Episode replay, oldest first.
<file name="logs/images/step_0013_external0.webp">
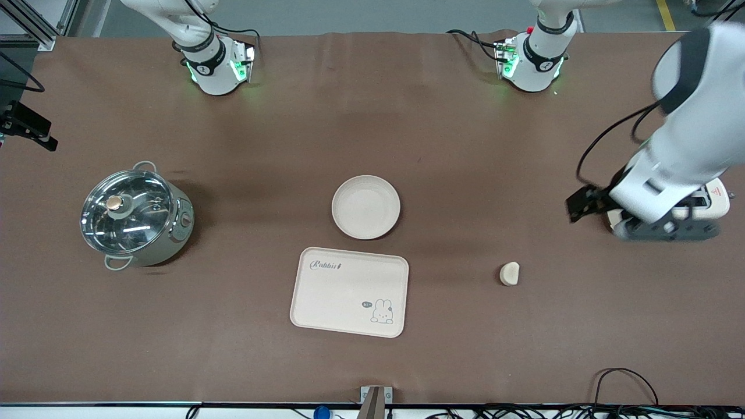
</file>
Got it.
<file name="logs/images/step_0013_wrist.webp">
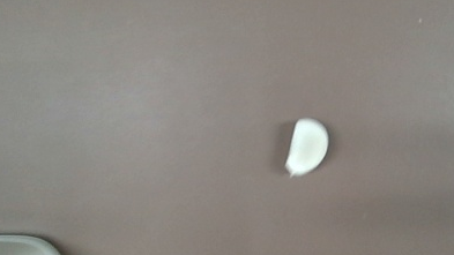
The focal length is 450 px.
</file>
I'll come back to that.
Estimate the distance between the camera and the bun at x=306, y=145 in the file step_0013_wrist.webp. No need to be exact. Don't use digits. Fifty-three centimetres.
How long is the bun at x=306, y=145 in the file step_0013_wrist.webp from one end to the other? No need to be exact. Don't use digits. Seven centimetres.
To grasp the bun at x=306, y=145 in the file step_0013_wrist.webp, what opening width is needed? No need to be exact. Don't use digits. Four centimetres.
